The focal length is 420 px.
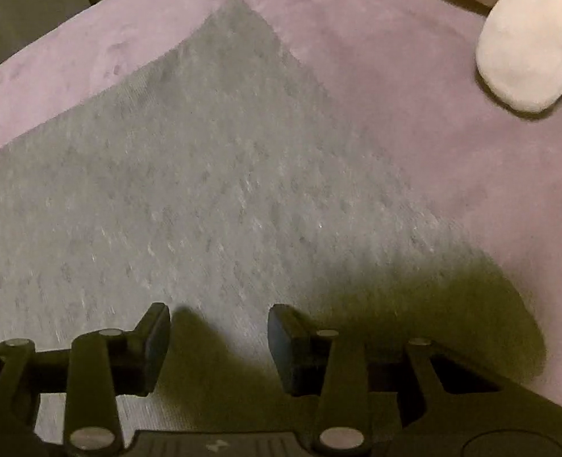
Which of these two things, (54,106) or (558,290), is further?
(54,106)

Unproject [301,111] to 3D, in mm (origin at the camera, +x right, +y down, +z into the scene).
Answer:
(11, -55, 197)

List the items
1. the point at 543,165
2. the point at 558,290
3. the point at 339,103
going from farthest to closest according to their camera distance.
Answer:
the point at 339,103 → the point at 543,165 → the point at 558,290

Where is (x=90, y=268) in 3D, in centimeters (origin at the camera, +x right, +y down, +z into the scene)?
(-8.9, 1.9, 18.5)

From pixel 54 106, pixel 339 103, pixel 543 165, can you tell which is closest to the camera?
pixel 543 165

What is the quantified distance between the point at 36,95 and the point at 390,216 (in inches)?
12.57

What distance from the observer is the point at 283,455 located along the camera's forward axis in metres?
0.056

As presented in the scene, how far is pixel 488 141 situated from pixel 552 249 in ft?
0.208

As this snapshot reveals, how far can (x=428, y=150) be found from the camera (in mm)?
195

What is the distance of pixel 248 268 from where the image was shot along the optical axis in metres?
0.169

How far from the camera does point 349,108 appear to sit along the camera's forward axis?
8.51 inches

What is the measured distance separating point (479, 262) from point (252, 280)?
9.0 cm

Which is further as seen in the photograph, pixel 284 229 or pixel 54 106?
pixel 54 106

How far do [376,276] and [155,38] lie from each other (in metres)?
0.283

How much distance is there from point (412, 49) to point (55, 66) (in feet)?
1.034

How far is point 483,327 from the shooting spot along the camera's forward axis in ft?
0.458

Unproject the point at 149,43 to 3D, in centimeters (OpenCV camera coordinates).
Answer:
(-10.7, -15.8, 32.4)

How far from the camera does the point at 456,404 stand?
6.7 cm

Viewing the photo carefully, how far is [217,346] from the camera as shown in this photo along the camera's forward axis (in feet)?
0.513

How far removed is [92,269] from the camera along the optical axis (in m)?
0.185

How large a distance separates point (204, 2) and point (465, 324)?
0.342m

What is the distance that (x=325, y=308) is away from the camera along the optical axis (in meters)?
0.155
